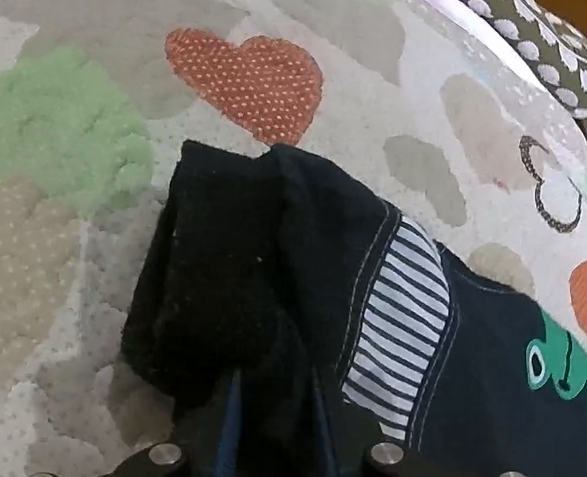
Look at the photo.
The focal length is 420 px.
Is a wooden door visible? no
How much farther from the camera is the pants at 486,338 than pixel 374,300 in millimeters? The gap is 40 millimeters.
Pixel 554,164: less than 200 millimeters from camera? no
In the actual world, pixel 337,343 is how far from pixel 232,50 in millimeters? It's about 166 millimeters.
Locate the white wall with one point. There isn't a white wall in this view.
